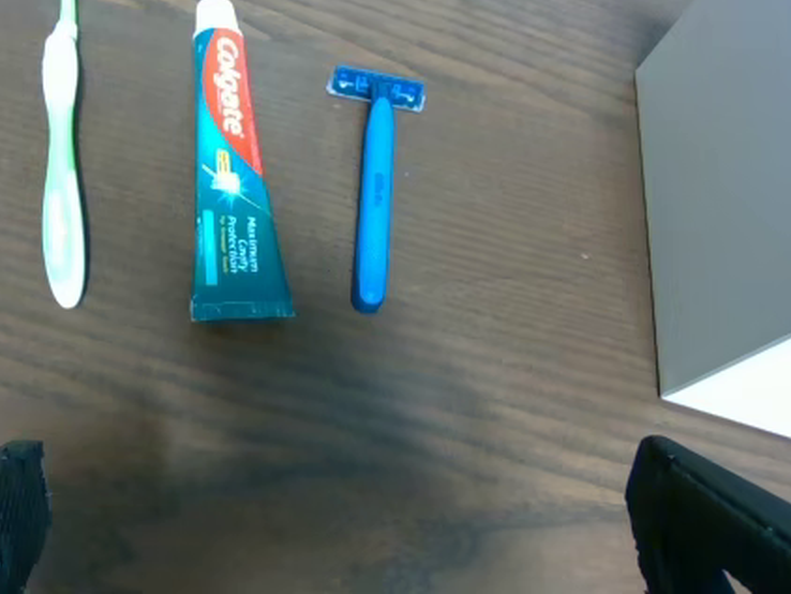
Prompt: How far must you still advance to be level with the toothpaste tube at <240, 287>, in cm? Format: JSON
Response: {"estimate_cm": 10.7}

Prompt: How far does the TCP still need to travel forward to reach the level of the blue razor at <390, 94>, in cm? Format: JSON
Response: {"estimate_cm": 20.0}

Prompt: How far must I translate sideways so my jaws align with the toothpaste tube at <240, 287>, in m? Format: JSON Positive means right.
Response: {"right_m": -0.028}

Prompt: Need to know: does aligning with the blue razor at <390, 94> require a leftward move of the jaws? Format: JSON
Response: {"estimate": false}

